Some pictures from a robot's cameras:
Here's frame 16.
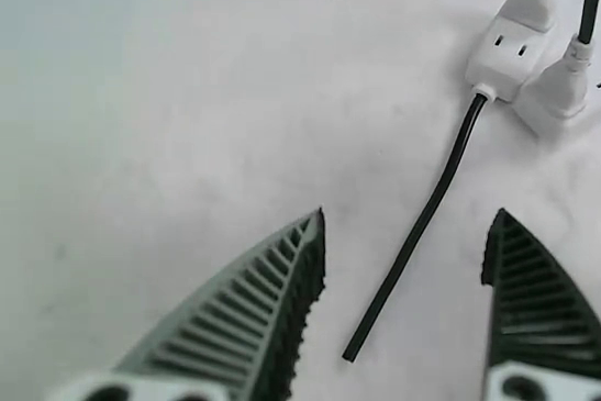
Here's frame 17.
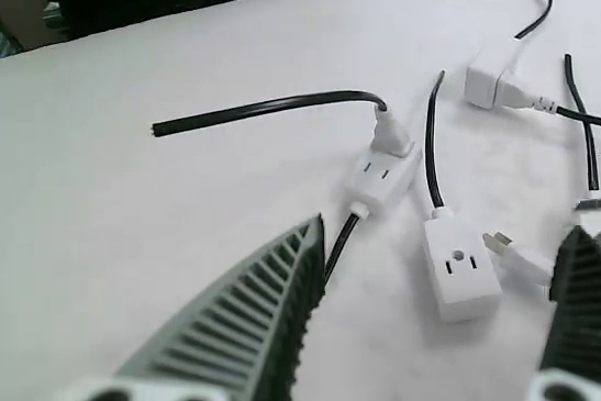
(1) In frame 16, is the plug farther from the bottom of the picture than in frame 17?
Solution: yes
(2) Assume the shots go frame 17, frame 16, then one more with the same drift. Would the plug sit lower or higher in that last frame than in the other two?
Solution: higher
